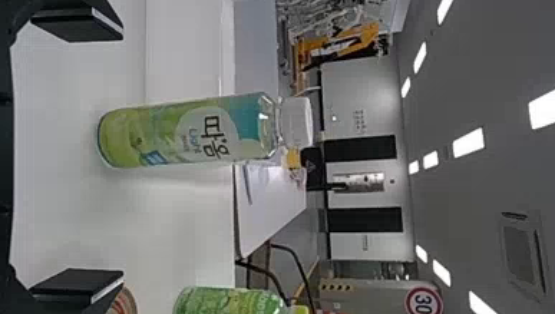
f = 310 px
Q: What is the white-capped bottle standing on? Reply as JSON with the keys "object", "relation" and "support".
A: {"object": "white-capped bottle", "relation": "on", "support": "white surface"}
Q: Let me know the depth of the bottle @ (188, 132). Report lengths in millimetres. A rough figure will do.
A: The bottle @ (188, 132) has a depth from the camera of 228 millimetres.
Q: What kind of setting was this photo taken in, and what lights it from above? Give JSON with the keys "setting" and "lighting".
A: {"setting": "large indoor room", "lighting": "bright white ceiling lights"}
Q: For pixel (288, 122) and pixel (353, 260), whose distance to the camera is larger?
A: Seen from the camera, of pixel (288, 122) and pixel (353, 260) the further one is pixel (353, 260).
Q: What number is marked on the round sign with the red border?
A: The round sign is marked with the number 30.
